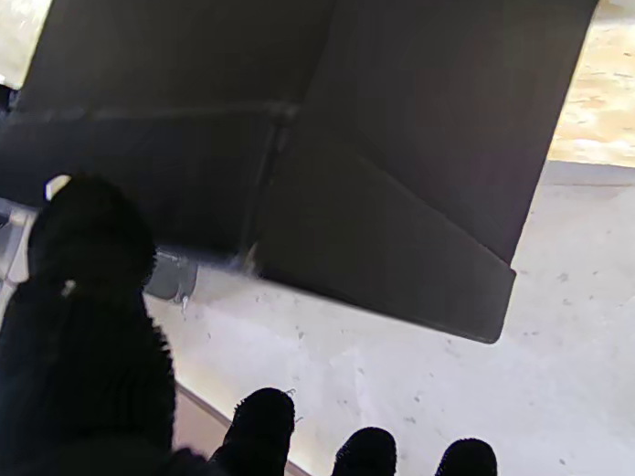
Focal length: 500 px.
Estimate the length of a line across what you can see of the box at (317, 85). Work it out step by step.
True size ≈ 18.1 cm
Edge pixels: (50, 8), (546, 151)
Size in pixels = √((546 - 50)² + (151 - 8)²) = 516 px
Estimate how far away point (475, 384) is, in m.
0.381
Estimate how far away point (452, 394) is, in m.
0.389
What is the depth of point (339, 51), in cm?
9.5
